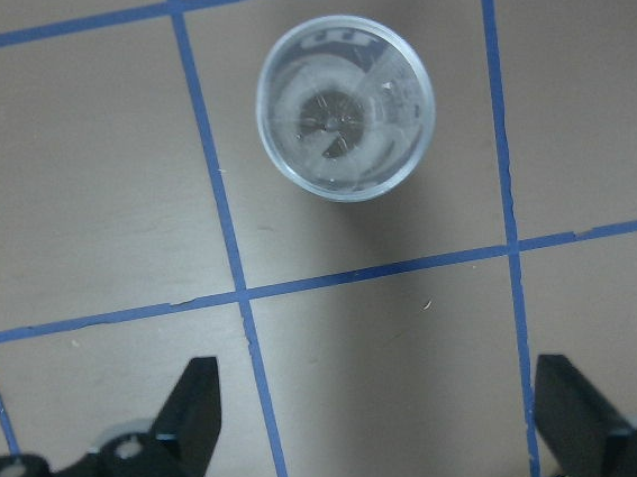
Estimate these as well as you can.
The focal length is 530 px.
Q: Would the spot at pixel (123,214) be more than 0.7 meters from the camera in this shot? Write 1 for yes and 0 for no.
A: 0
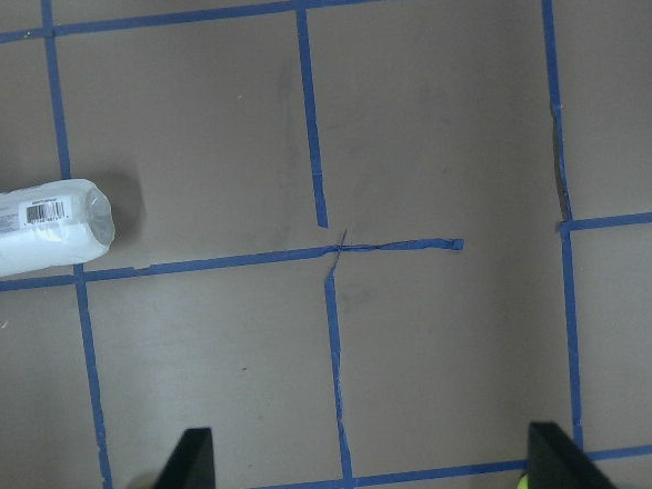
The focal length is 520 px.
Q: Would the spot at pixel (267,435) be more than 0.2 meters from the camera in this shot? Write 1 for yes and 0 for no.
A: 1
